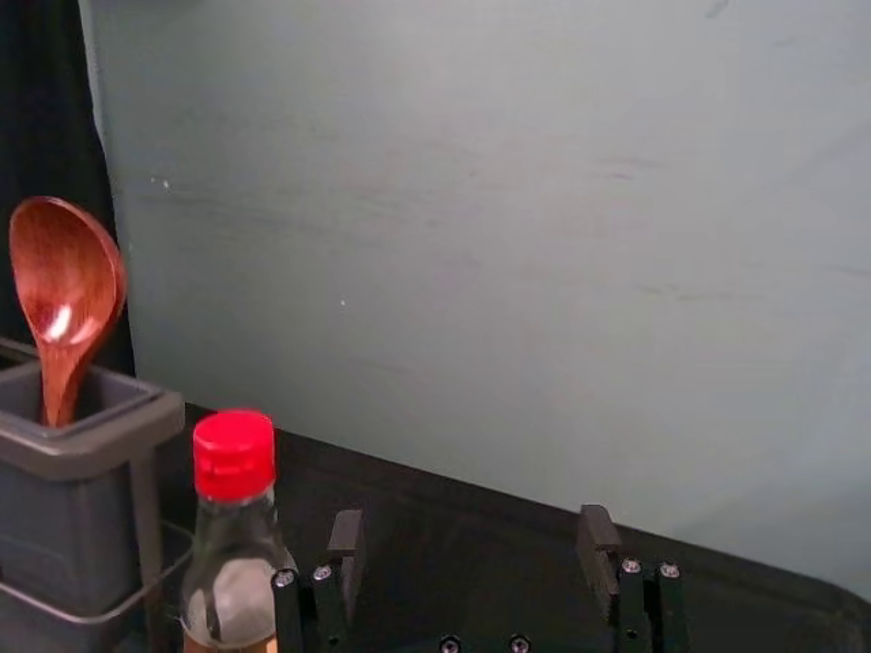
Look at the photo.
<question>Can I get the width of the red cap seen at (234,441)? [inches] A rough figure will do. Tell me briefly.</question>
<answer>The span of the red cap seen at (234,441) from edge to edge is 1 inch.</answer>
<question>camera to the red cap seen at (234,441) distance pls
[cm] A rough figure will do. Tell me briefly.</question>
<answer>From the lens, the red cap seen at (234,441) is about 19 centimetres away.</answer>
